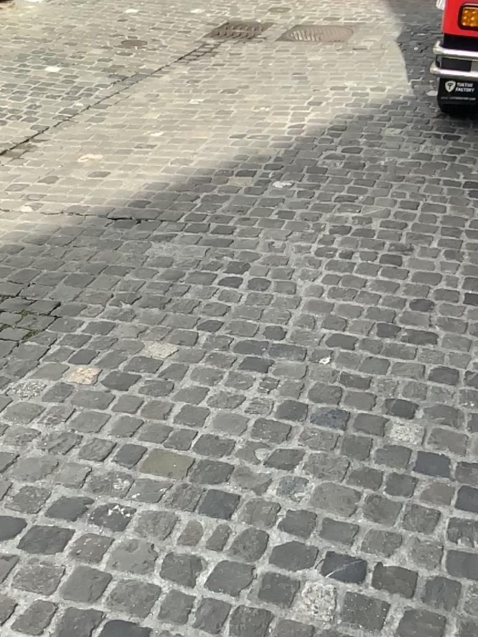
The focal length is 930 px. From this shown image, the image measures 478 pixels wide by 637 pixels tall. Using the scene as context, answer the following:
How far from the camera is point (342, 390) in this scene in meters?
2.66

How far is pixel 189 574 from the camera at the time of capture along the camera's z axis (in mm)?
2016

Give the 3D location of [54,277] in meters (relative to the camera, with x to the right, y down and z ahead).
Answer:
(-0.67, -0.15, 3.42)

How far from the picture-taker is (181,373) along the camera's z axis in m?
2.76

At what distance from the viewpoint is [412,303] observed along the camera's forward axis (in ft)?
10.3

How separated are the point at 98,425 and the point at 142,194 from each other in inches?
71.0

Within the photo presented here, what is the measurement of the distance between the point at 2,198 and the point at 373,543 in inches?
106

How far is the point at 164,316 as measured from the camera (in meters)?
3.09

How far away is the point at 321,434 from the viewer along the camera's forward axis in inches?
97.0

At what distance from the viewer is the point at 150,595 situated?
1.96 m

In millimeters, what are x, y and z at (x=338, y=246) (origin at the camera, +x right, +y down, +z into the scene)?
(381, -273, 3548)

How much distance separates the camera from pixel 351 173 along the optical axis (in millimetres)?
4279

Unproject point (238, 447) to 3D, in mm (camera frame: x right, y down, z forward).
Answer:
(-2, 339, 2422)

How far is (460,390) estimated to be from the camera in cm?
266
